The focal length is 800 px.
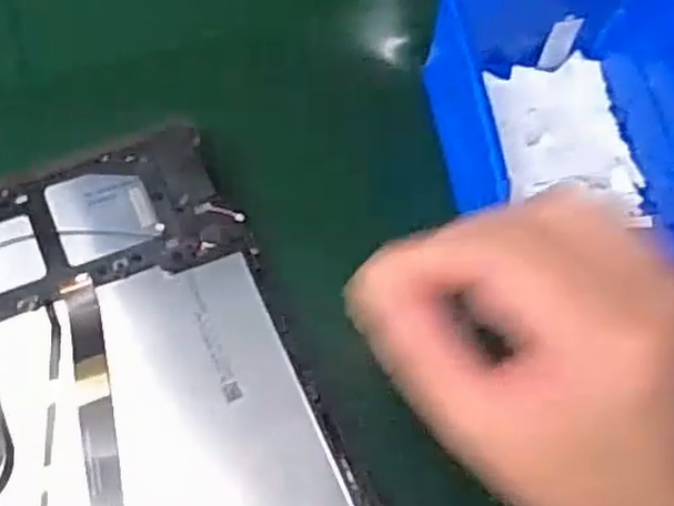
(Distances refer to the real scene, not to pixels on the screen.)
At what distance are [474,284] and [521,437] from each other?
0.150ft

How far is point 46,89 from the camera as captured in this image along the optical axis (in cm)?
46.4

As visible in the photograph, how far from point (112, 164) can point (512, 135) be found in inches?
7.46

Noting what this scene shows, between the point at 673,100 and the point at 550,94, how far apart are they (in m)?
0.06

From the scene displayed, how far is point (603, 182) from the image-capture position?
1.295 feet

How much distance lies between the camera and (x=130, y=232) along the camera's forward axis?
0.33 metres

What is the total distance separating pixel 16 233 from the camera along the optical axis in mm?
328

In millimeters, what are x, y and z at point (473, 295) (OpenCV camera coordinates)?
(37, 12, 227)

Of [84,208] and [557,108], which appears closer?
[84,208]

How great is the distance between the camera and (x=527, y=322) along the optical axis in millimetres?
220

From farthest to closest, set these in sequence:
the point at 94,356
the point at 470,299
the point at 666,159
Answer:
the point at 666,159
the point at 94,356
the point at 470,299

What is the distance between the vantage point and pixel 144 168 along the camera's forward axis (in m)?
0.35

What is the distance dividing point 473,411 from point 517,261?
1.81 inches

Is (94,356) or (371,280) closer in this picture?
(371,280)

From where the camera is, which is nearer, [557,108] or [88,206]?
[88,206]

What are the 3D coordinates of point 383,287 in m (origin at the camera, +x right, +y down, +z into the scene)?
(0.013, 0.011, 0.239)

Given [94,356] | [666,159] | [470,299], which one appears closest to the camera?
[470,299]

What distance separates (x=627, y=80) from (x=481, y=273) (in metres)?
0.22

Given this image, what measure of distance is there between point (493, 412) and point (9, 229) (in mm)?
216

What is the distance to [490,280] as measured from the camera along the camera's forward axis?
0.22 meters

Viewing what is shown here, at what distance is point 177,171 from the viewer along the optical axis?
34.8 centimetres

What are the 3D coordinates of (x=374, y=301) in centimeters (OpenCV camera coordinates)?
(1.1, 1.5, 24.0)

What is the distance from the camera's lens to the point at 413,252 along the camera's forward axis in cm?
23.6
